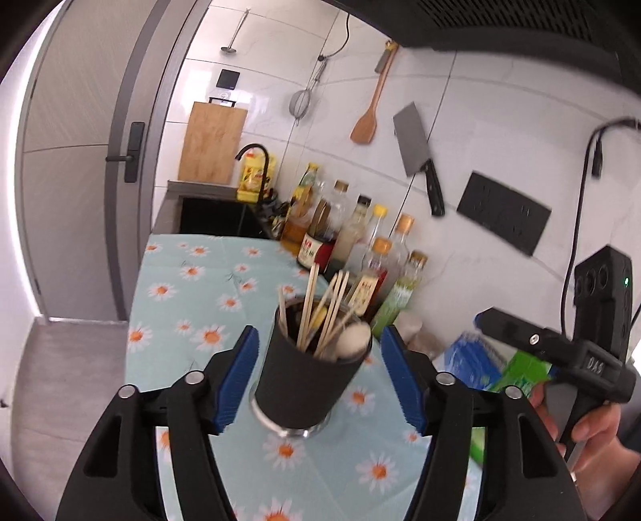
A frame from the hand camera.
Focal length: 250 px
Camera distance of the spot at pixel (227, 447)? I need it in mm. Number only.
229
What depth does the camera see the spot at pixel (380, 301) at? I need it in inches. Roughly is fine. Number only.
21
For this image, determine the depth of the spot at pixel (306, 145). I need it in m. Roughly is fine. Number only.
0.92
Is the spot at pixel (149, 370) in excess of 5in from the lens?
Yes.
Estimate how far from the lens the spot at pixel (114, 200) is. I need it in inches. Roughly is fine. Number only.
32
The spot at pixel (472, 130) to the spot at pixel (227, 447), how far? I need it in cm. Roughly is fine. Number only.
66
